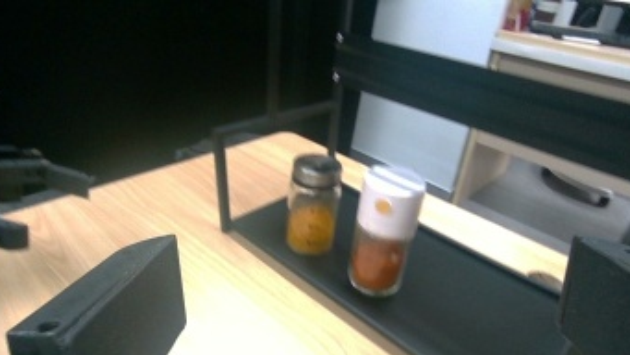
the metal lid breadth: 50 mm
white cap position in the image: (385,230)
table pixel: (98,233)
